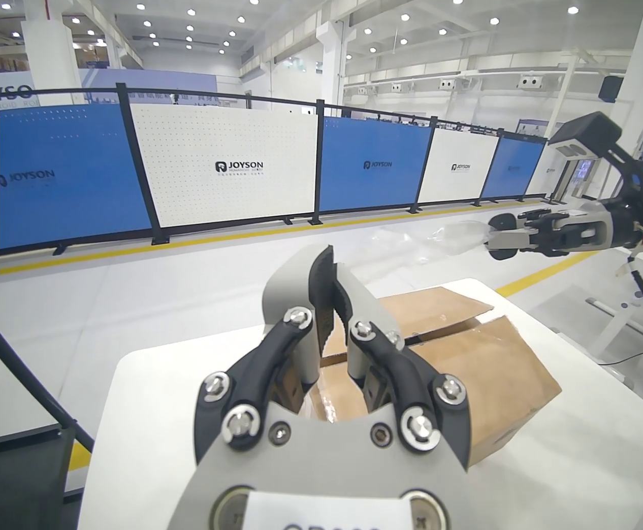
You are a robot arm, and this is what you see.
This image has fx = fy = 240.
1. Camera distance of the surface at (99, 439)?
13.7in
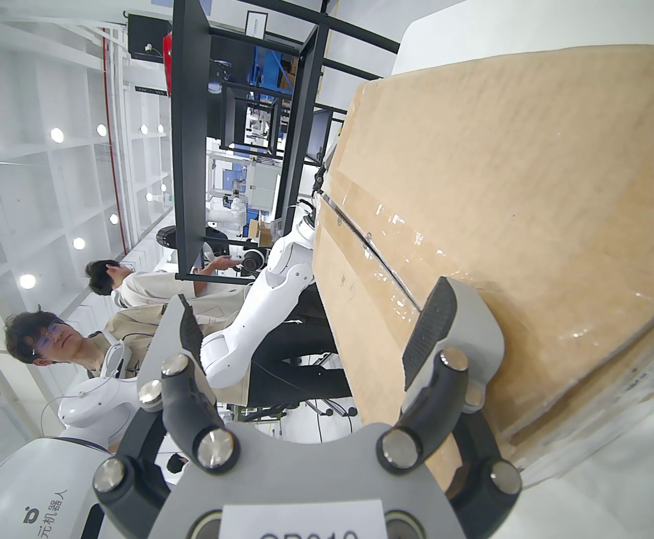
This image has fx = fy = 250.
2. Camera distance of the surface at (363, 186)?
9.3in
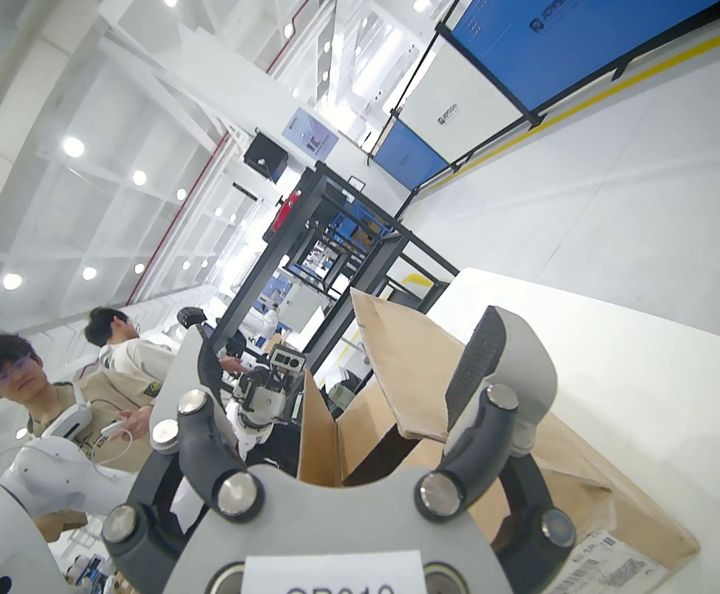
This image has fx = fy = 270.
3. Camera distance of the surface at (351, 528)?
2.4in
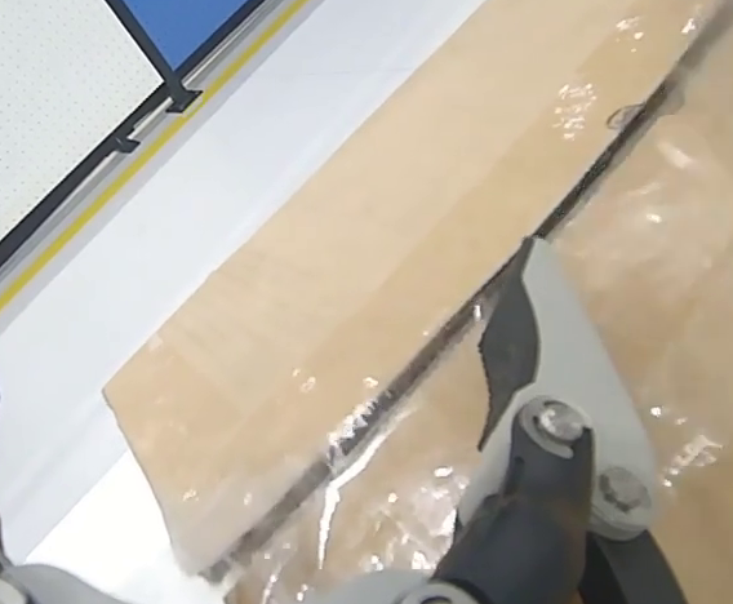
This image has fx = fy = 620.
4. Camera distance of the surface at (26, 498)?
50.4in
